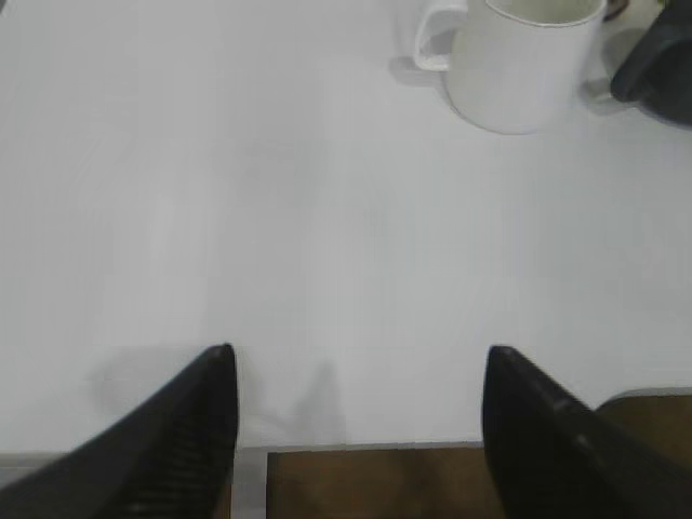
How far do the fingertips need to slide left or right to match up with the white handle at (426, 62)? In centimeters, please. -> Looks like 5.4 centimeters to the right.
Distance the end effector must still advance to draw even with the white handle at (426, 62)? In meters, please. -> Something like 0.307 meters.
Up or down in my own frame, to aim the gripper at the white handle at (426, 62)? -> Move up.
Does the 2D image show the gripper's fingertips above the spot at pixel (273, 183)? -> No.
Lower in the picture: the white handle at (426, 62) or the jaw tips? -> In the picture, the jaw tips appear lower than the white handle at (426, 62).
